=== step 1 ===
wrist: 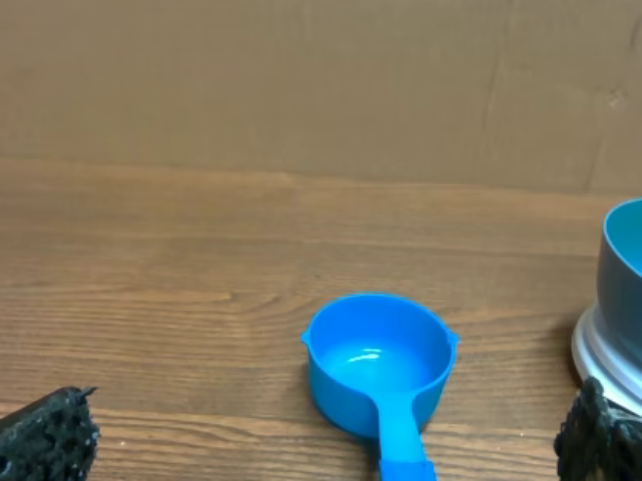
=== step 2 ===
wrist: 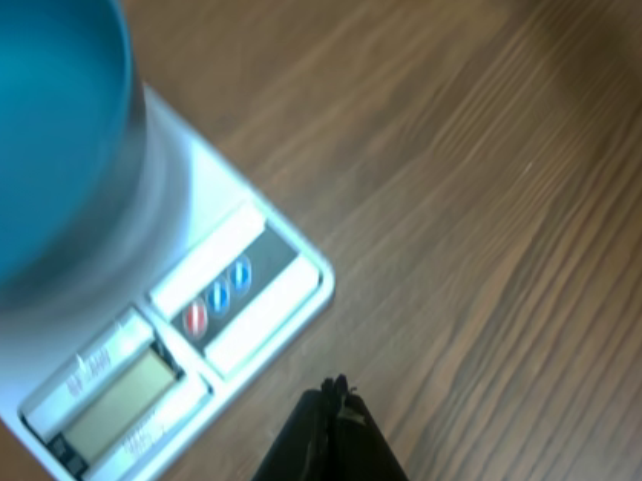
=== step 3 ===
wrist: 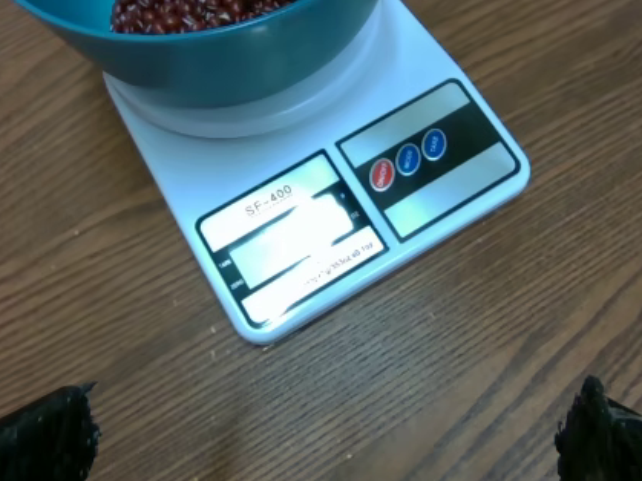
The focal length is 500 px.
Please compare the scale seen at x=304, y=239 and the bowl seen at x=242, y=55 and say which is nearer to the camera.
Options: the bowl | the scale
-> the bowl
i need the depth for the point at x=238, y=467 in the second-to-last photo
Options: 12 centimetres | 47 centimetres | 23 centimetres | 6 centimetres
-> 23 centimetres
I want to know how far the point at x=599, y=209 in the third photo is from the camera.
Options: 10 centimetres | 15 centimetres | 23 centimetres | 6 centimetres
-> 23 centimetres
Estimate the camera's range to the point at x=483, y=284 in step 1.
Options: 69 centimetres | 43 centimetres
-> 43 centimetres
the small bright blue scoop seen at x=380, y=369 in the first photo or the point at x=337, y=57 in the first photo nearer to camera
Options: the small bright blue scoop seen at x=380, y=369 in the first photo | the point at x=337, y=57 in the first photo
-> the small bright blue scoop seen at x=380, y=369 in the first photo
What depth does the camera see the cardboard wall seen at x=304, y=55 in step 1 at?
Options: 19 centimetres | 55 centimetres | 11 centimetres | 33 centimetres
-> 55 centimetres
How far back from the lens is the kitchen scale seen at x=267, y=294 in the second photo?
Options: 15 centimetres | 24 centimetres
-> 24 centimetres
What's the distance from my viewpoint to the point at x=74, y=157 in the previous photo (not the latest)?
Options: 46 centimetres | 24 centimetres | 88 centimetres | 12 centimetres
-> 24 centimetres
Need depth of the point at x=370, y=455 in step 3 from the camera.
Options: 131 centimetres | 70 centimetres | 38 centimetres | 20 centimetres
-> 20 centimetres
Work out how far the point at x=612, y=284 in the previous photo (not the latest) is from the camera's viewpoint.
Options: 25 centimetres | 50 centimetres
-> 25 centimetres
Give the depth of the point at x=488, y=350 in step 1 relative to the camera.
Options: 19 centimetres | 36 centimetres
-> 36 centimetres
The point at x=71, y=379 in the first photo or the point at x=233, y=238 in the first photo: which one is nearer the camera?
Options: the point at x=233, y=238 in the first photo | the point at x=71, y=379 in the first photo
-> the point at x=71, y=379 in the first photo
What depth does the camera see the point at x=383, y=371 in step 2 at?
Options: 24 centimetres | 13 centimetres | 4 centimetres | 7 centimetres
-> 24 centimetres
